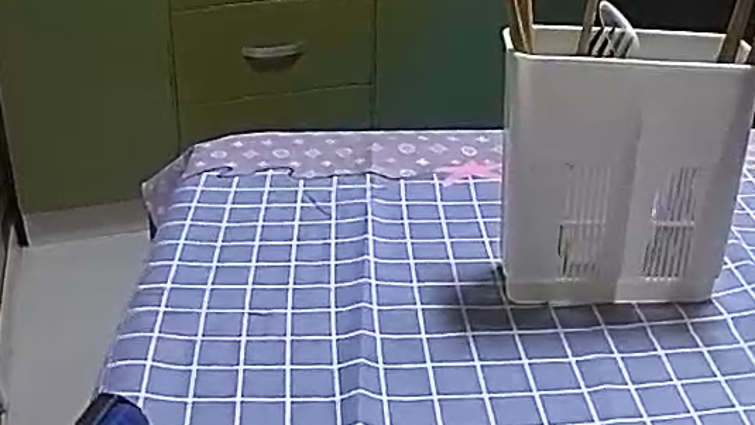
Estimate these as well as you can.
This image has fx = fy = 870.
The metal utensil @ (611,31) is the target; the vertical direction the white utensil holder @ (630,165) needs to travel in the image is up.
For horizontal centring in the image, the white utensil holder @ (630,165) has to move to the left.
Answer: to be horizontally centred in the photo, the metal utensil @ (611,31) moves left.
